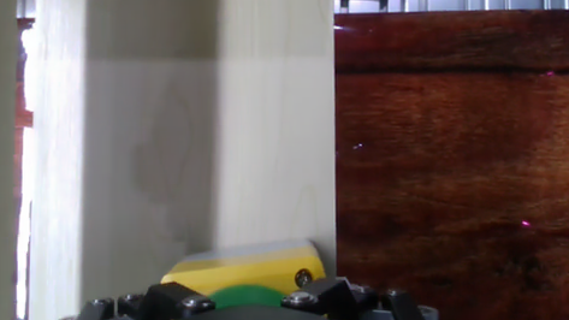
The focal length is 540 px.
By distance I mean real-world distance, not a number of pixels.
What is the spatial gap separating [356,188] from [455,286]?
0.441ft

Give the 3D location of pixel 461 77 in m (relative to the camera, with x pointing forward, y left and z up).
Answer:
(0.553, -0.177, 0.083)

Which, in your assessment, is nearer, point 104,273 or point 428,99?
point 104,273

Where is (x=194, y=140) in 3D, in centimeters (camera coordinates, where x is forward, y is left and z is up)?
(29.2, 4.9, 1.1)

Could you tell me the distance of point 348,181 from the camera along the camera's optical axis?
55.2 cm

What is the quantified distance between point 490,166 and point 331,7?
32.6cm

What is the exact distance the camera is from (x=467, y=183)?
1.809 ft

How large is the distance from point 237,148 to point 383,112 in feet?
0.96

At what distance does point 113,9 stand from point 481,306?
0.45 m

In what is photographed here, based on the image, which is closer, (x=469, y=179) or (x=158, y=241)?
(x=158, y=241)

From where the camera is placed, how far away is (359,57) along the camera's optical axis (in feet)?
1.82

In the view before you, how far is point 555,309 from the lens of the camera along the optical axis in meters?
0.55

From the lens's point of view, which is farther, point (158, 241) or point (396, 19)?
point (396, 19)

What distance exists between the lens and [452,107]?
55.3 cm

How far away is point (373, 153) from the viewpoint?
0.55m

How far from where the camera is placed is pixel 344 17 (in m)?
0.56

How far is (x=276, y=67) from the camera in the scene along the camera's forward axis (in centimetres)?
29.2

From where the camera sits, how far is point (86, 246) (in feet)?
0.95

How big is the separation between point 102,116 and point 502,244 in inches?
16.48

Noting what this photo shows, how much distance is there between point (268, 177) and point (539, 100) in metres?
0.38

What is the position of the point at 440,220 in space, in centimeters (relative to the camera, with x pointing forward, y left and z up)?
(55.1, -15.4, -6.0)
